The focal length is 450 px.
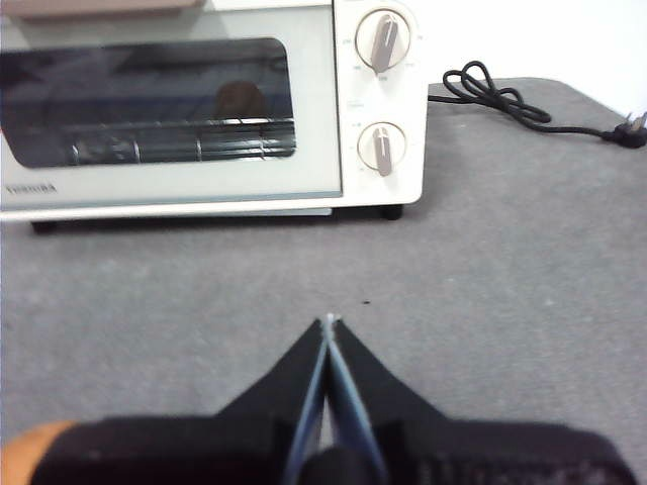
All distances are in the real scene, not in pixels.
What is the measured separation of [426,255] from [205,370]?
0.187m

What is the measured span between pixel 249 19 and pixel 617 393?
315mm

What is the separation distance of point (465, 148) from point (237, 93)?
0.307m

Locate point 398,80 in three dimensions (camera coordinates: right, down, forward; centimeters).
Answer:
(4.7, -11.3, 32.1)

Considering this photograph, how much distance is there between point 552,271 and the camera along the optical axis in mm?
342

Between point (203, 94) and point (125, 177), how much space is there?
0.323ft

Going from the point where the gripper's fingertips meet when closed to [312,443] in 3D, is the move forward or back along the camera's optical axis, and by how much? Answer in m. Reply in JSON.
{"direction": "back", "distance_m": 0.032}

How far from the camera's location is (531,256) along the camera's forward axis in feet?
1.176

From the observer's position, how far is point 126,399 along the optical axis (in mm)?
261

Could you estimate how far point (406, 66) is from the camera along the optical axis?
0.316 meters

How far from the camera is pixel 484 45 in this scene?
0.720 metres

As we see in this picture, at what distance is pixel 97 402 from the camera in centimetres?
26.1

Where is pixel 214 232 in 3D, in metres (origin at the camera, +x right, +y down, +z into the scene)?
(-0.104, -0.007, 0.404)

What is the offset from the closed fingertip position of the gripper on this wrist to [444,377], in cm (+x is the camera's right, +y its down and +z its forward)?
(6.5, 5.3, 13.1)

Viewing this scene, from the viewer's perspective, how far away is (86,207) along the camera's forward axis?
38.1 cm

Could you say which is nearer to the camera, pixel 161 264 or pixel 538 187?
pixel 161 264

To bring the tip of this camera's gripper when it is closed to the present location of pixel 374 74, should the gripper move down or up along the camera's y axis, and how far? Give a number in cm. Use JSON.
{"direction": "up", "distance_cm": 14.2}

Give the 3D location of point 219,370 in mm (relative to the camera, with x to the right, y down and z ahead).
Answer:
(-68, 78, 276)

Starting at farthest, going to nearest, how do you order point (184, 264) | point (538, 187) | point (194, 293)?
1. point (538, 187)
2. point (184, 264)
3. point (194, 293)

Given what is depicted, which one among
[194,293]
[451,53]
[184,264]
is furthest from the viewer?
[451,53]

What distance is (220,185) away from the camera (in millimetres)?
372

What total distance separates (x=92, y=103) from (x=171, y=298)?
0.502 feet

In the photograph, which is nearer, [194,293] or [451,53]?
[194,293]

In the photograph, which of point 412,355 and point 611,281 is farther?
point 611,281

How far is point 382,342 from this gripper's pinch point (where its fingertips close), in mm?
164

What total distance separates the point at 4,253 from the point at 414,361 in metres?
0.355

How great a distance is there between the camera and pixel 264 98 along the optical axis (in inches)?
13.08
